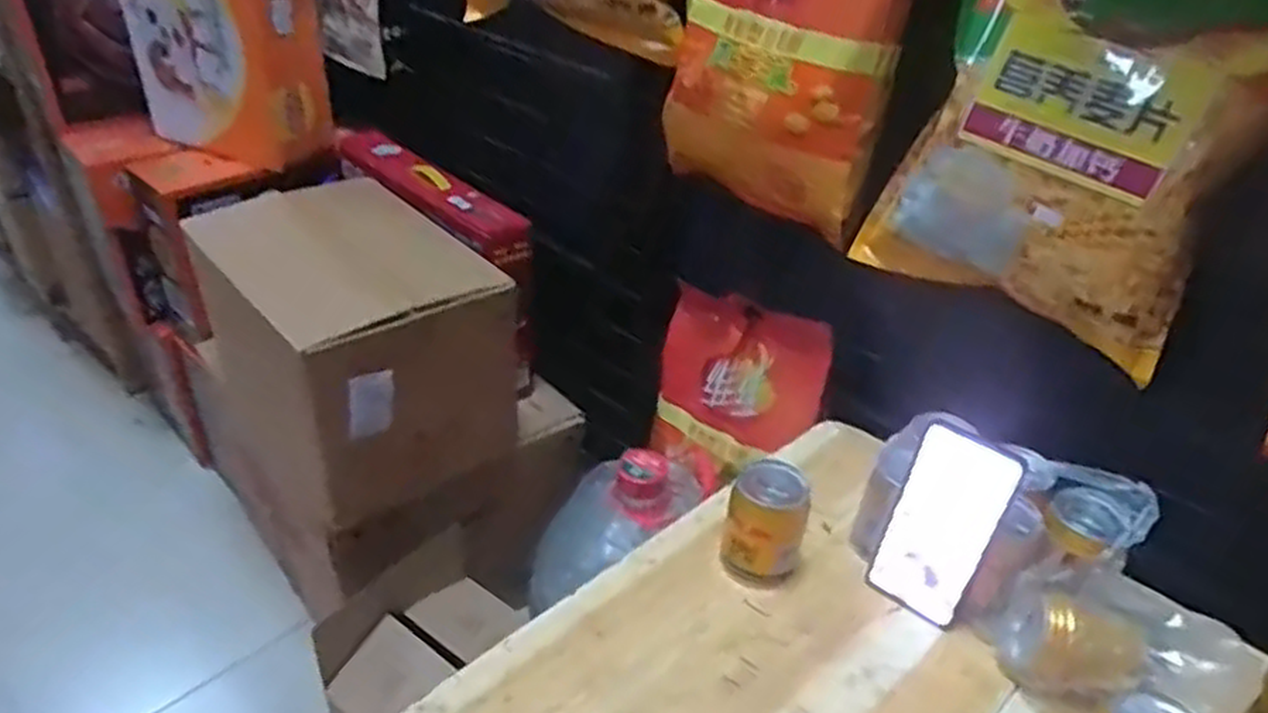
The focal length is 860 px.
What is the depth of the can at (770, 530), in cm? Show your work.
Opposite edges: (778, 459), (752, 584)
True size parallel to the image plane ≈ 10.5 cm
Size in the image = √((778 − 752)² + (584 − 459)²) = 128 px
Depth = focal length × true size ÷ size in the image = 860 × 10.5 ÷ 128 = 70.5 cm
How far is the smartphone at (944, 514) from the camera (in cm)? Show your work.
Opposite edges: (983, 440), (902, 606)
True size parallel to the image plane ≈ 14.5 cm
Size in the image = √((983 − 902)² + (606 − 440)²) = 185 px
Depth = focal length × true size ÷ size in the image = 860 × 14.5 ÷ 185 = 67.4 cm
